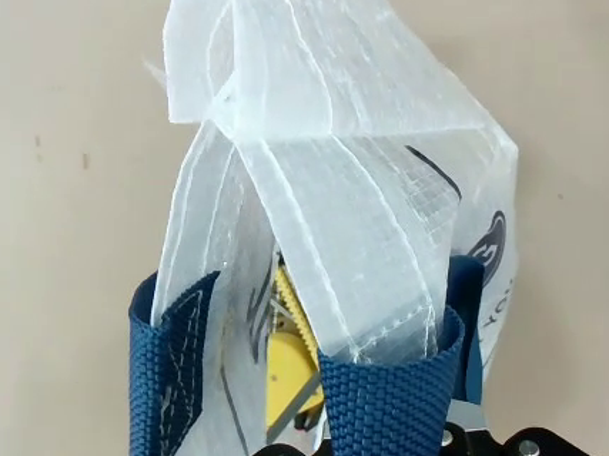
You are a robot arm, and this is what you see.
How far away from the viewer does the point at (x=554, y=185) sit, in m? Approx. 0.32 metres.
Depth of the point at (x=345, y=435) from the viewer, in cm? Approx. 7 centimetres.
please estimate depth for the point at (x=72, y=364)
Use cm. Approx. 43 centimetres.
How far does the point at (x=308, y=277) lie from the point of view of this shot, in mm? Approx. 82 millimetres.
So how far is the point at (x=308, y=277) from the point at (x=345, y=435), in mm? Approx. 26 millimetres.
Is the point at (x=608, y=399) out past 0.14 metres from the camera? Yep.
